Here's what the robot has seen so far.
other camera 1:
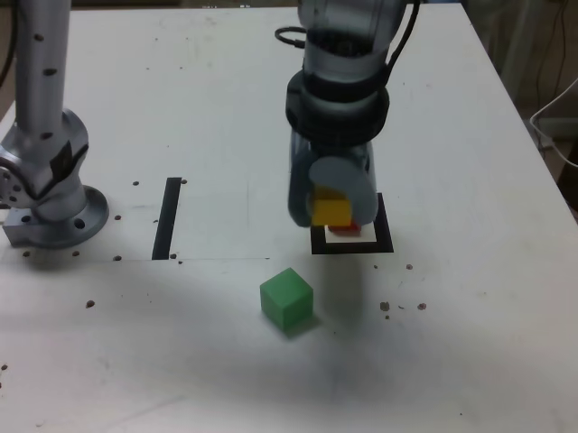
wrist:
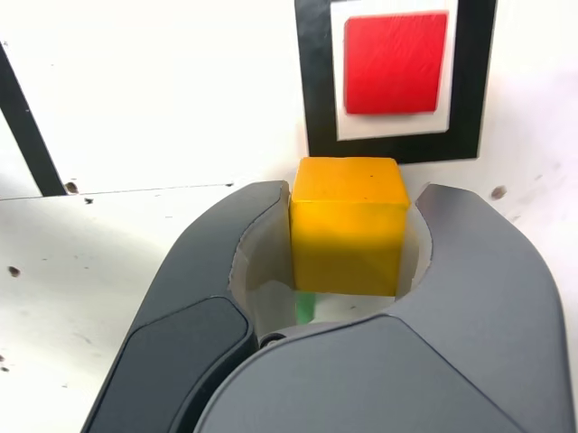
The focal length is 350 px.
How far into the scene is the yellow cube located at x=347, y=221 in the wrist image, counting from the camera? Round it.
Roughly 4 inches.

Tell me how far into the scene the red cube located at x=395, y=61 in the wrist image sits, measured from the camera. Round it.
Roughly 6 inches.

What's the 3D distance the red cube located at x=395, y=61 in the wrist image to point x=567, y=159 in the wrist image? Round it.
Roughly 5 inches.

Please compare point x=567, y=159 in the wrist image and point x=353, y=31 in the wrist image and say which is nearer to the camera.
Point x=353, y=31 in the wrist image.

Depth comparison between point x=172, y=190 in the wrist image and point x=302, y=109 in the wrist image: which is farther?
Point x=172, y=190 in the wrist image.

